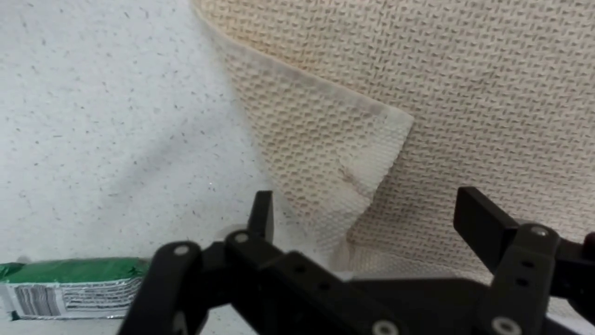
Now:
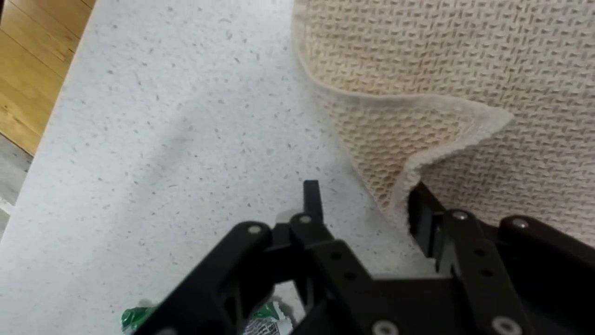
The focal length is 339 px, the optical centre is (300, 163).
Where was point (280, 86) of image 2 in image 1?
[168, 46]
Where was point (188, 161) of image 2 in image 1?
[74, 112]
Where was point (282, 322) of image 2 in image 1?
hidden
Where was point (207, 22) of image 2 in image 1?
out of view
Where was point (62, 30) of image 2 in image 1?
out of view
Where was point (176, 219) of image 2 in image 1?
[60, 172]
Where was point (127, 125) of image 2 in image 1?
[10, 67]
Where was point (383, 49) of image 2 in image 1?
[261, 23]
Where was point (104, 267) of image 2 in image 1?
out of view
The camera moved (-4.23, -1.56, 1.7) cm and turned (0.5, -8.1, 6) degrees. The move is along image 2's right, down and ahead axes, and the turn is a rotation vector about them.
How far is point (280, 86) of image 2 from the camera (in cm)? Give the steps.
Match in image 1: (168, 46)
Lens distortion: small
Corrected for the turn = (168, 46) rotated by (-0.5, 8.1, -6) degrees = (210, 66)
Shift in x = 210 − 280 = -70 px
Pixels from centre = 210 − 300 = -90 px
Depth = (focal length × move right − pixels from centre × move ahead) / shift = (339 × (-4.23) − (-90) × 1.7) / (-70) = (-1433.97 − (-153)) / (-70) = -1280.97 / (-70) = 18.3 cm
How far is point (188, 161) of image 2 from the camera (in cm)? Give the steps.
Match in image 1: (74, 112)
Lens distortion: small
Corrected for the turn = (74, 112) rotated by (-0.5, 8.1, -6) degrees = (134, 139)
Shift in x = 134 − 188 = -54 px
Pixels from centre = 134 − 300 = -166 px
Depth = (focal length × move right − pixels from centre × move ahead) / shift = (339 × (-4.23) − (-166) × 1.7) / (-54) = (-1433.97 − (-282.2)) / (-54) = -1151.77 / (-54) = 21.3 cm
